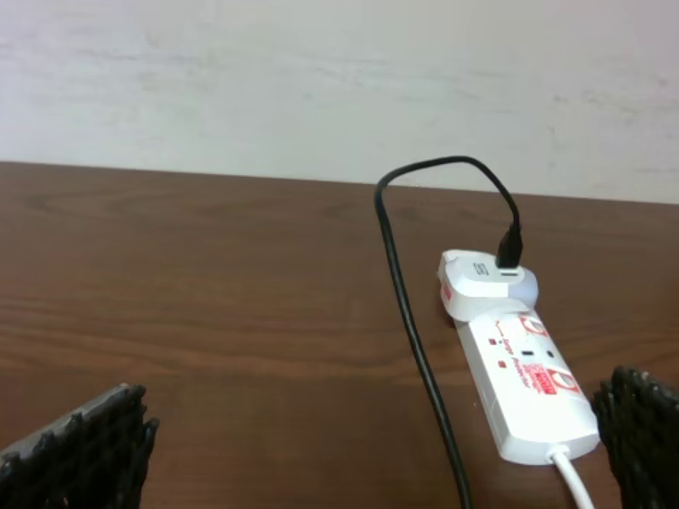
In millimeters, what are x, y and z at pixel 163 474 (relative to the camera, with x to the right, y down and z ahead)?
(-95, 119, 251)

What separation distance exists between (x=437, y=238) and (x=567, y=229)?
0.556 feet

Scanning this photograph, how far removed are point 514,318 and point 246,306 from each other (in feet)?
0.687

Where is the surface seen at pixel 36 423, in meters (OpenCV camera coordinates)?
(-0.177, 0.099, 0.274)

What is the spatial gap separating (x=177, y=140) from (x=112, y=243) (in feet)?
0.620

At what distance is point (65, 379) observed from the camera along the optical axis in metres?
0.303

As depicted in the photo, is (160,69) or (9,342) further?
(160,69)

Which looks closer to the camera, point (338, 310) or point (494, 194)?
point (338, 310)

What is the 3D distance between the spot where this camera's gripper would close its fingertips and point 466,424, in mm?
219

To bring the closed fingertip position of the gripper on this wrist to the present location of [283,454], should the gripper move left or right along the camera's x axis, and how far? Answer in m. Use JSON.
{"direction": "left", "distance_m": 0.035}

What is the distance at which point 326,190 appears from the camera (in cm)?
57.8

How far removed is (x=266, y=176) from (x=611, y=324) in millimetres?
427

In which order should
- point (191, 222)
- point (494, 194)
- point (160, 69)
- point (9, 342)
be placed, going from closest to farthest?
point (9, 342) → point (191, 222) → point (160, 69) → point (494, 194)

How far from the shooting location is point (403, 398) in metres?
0.303

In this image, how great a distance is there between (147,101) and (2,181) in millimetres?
192

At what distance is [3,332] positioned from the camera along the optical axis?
33.7cm

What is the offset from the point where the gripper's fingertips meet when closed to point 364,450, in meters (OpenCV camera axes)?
(0.011, 0.081, 0.174)

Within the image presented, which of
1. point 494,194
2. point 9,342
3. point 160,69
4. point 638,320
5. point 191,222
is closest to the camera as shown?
point 9,342

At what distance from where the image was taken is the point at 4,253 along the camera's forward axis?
0.424 m

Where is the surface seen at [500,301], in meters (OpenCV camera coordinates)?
(0.122, 0.036, 0.343)

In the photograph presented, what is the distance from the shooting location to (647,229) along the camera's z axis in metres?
0.542

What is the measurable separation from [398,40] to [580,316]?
13.92 inches

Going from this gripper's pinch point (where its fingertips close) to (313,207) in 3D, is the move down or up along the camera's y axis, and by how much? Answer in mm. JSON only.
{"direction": "up", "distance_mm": 89}

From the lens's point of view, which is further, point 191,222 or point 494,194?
point 494,194

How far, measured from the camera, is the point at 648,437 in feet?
0.254

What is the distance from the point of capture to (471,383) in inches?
12.42

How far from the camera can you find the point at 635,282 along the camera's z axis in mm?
442
